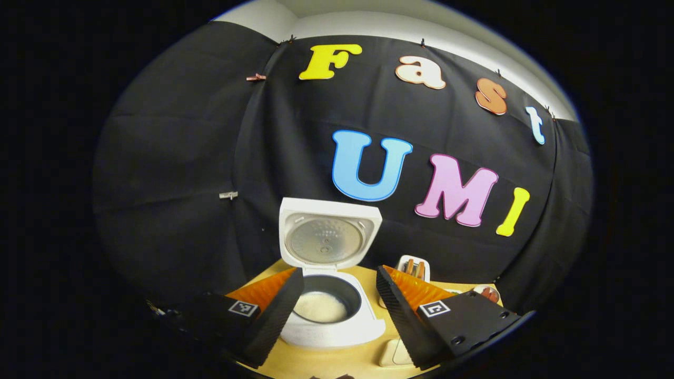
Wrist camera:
| the cooker at (329,295) to the spot at (355,282) straight line (millimeters) | 111 |
| the cooker at (329,295) depth (millimeters) | 458 |
| depth to the spot at (303,175) (millimeters) | 754 |
| the spot at (227,146) camera range (millimeters) | 692 |
| the spot at (389,118) observed depth (millimeters) | 625 |
| estimated depth of the spot at (257,112) (millimeters) | 728 |
| distance camera to the spot at (287,250) (millimeters) | 419 |
| direct distance the spot at (257,112)–the spot at (389,118) (millimeters) | 666 |
